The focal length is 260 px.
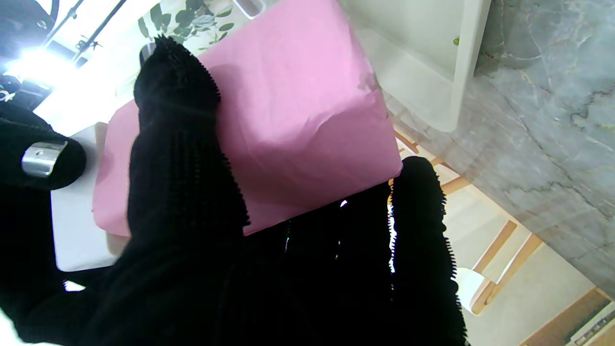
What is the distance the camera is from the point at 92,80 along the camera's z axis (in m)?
1.002

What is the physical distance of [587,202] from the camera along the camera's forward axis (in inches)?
8.58

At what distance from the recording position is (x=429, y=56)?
25.1cm

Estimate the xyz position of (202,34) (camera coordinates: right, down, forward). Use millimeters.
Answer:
(-340, -491, 907)

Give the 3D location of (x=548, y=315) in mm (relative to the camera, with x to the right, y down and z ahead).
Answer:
(290, 162, 301)

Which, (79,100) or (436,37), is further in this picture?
(79,100)

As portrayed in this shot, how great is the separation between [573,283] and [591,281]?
19 millimetres

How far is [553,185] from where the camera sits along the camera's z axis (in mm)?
242

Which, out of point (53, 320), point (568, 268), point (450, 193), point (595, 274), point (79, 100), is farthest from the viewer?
point (79, 100)

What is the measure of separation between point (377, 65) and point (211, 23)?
0.836 m

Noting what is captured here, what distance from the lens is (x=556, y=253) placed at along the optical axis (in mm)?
330

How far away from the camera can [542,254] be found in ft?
1.100

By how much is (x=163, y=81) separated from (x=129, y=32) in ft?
3.875

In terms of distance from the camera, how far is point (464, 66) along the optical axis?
16.0 cm

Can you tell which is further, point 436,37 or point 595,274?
point 595,274

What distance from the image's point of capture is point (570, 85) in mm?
159

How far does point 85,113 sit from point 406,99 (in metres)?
1.081

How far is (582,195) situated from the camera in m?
0.218

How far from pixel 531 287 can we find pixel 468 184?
156 millimetres

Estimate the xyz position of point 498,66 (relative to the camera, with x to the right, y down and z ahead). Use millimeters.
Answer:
(149, -83, 196)

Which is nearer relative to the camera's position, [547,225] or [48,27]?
[48,27]

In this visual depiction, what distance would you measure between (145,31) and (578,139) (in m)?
1.190

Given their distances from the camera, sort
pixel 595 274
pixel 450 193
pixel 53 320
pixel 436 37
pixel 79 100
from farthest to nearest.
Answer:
pixel 79 100 > pixel 450 193 > pixel 595 274 > pixel 436 37 > pixel 53 320
